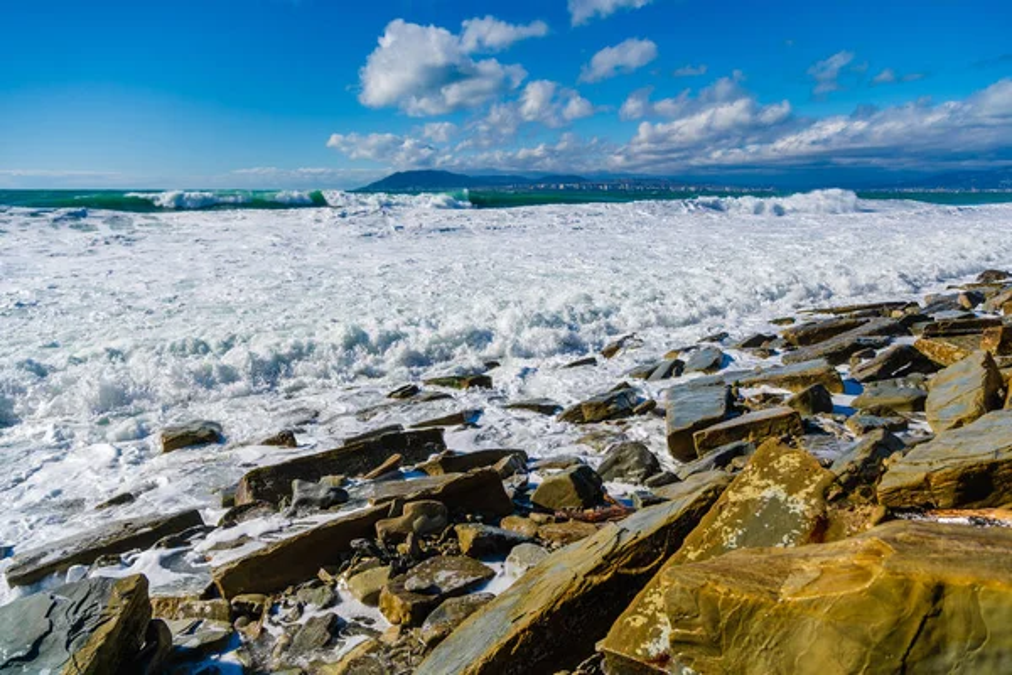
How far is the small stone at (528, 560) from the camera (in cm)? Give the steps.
Opposite edges: (506, 573), (545, 547)
Physical size: about 24.8 cm
Apparent size = sqrt((545 - 506)^2 + (573 - 547)^2) = 47 px
Focal length: about 650 px
Distance = focal length * physical size / apparent size = 650 * 24.8 / 47 = 343.0 cm
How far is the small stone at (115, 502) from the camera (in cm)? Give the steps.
Opposite edges: (95, 506), (136, 496)
Physical size: about 34.6 cm
Apparent size = sqrt((136 - 95)^2 + (506 - 496)^2) = 42 px
Distance = focal length * physical size / apparent size = 650 * 34.6 / 42 = 535.5 cm
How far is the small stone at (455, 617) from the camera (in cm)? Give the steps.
Opposite edges: (424, 645), (490, 592)
Physical size: about 38.5 cm
Apparent size = sqrt((490 - 424)^2 + (645 - 592)^2) = 85 px
Distance = focal length * physical size / apparent size = 650 * 38.5 / 85 = 294.4 cm
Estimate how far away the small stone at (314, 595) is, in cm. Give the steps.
Opposite edges: (297, 601), (337, 594)
Physical size: about 21.7 cm
Apparent size = sqrt((337 - 297)^2 + (601 - 594)^2) = 41 px
Distance = focal length * physical size / apparent size = 650 * 21.7 / 41 = 344.0 cm
